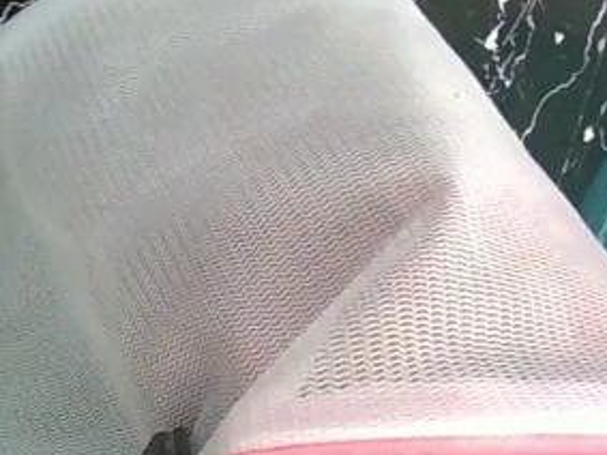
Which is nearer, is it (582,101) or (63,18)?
(63,18)

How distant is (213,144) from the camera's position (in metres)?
0.149

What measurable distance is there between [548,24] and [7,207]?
0.252 meters

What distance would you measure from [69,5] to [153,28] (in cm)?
2.2

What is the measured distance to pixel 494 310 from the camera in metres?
0.121

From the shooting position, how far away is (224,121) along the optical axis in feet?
0.498

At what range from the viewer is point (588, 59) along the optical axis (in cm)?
36.6

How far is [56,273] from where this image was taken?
0.482ft

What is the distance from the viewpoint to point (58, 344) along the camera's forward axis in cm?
14.2

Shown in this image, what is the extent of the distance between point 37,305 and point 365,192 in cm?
6.1

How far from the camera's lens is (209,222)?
0.138 metres

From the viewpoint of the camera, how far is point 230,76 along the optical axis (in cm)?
16.0

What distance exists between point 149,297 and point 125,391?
0.053 feet

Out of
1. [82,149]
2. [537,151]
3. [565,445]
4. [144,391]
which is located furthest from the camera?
[537,151]

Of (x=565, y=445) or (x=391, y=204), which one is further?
(x=391, y=204)

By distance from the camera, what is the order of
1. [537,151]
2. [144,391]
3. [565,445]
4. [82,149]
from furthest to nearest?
[537,151], [82,149], [144,391], [565,445]

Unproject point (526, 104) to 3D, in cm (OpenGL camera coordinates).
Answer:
(8.7, 4.7, -35.1)

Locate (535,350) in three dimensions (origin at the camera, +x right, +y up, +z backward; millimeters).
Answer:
(32, -17, -118)

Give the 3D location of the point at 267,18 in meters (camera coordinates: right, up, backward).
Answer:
(-0.008, 0.041, -0.173)

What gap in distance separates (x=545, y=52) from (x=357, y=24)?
0.662 ft

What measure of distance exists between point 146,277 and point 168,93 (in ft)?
0.132

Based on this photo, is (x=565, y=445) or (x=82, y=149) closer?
(x=565, y=445)

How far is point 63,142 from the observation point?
0.158 meters
